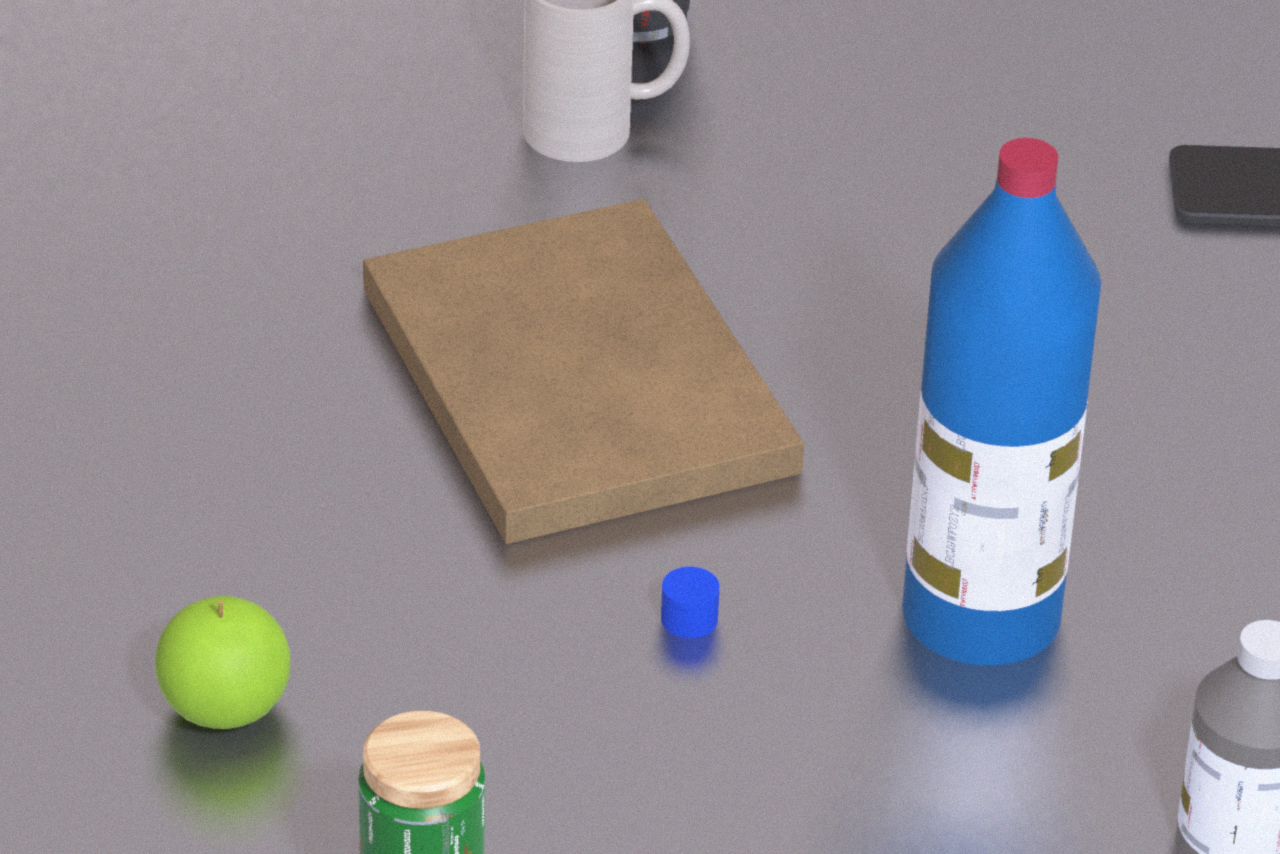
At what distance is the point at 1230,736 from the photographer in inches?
87.35

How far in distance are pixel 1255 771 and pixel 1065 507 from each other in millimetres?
202

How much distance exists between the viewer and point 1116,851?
2297 mm

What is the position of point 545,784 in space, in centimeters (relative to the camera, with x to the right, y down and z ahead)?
(-5.0, 18.8, 232.4)

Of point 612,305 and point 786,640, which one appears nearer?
point 786,640

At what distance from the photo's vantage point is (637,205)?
2.676 m

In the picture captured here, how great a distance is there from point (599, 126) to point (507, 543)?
1.212ft

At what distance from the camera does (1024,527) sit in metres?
2.343

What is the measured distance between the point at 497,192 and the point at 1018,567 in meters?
0.513

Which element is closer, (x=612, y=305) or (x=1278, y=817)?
(x=1278, y=817)

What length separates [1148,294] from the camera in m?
2.661

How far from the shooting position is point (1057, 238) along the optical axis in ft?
7.390

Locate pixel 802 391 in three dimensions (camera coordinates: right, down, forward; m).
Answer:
(0.095, -0.021, 2.581)

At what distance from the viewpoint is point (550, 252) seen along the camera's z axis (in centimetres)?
263.8

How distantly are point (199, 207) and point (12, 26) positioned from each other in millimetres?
232

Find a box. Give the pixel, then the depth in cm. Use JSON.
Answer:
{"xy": [580, 370], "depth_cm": 255.2}

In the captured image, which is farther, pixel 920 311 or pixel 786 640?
pixel 920 311

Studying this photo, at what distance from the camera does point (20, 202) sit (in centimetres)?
270.1

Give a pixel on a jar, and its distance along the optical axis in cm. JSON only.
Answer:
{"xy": [421, 787], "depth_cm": 214.6}
